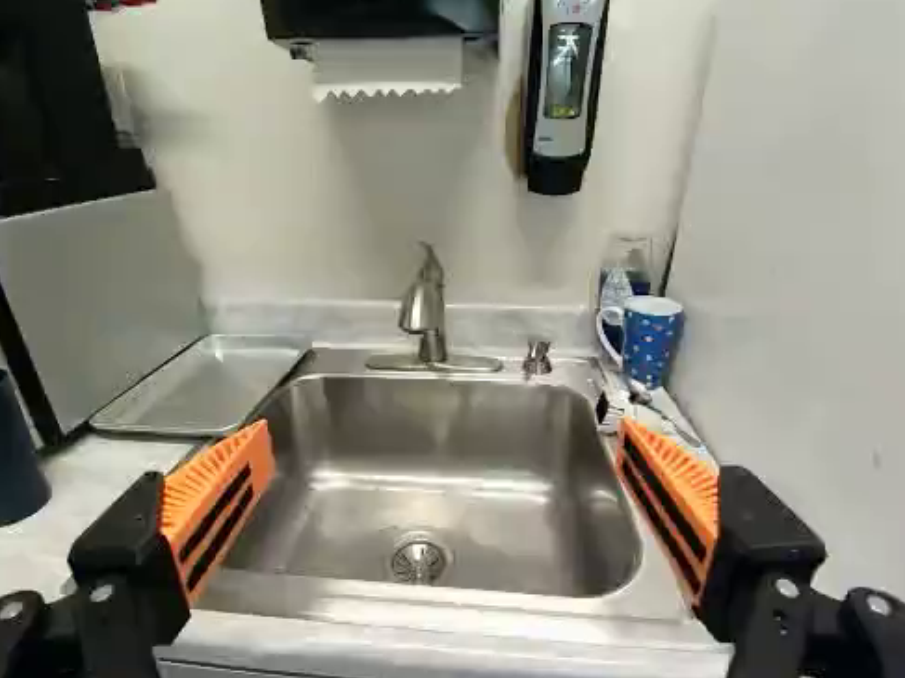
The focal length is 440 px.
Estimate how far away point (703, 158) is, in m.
0.672
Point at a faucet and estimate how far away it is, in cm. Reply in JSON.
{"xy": [428, 309], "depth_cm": 59.6}
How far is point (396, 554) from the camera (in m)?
0.709
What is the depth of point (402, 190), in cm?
83.0
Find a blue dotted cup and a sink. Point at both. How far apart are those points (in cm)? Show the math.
Blue dotted cup: pixel (649, 344), depth ≈ 72.2 cm
Sink: pixel (454, 506), depth ≈ 78.9 cm
Difference in the image plane ≈ 42.9 cm
Depth difference = 78.9 - 72.2 = 6.7 cm
Distance = sqrt(difference in the image plane^2 + depth difference^2) = sqrt(42.9^2 + 6.7^2) = 43.4 cm
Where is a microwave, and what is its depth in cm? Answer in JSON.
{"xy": [99, 301], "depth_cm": 65.6}
